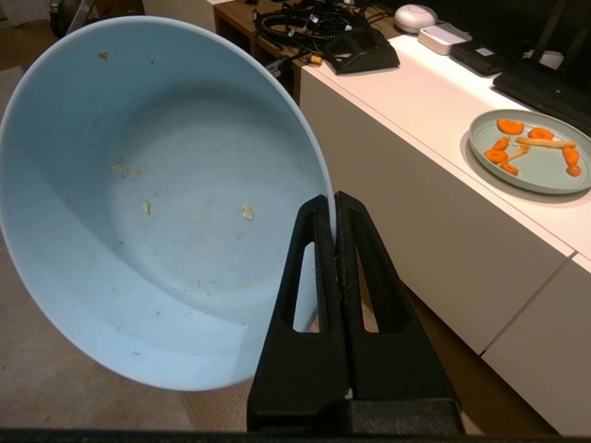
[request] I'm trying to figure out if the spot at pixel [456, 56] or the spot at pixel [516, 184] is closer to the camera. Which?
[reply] spot at pixel [516, 184]
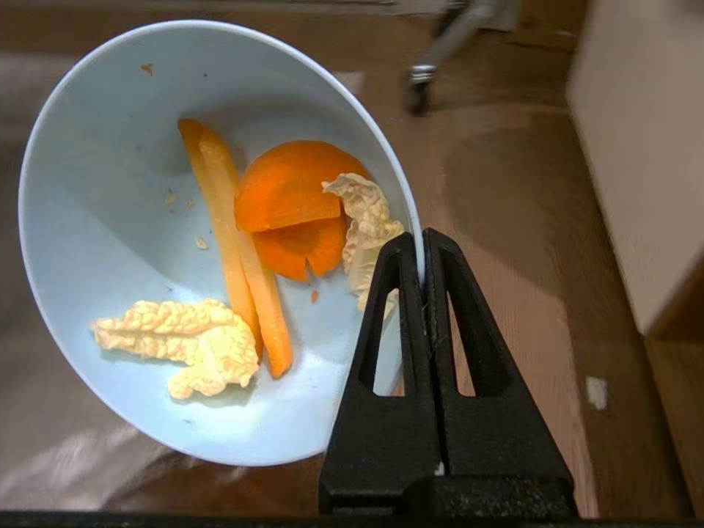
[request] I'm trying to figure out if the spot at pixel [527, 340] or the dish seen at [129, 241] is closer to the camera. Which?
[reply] dish seen at [129, 241]
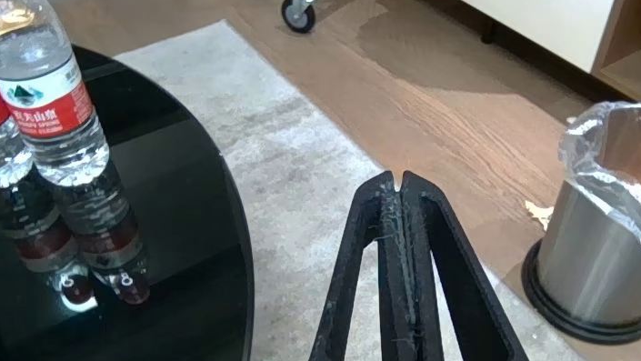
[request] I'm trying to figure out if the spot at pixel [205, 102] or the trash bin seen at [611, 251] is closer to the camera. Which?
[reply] trash bin seen at [611, 251]
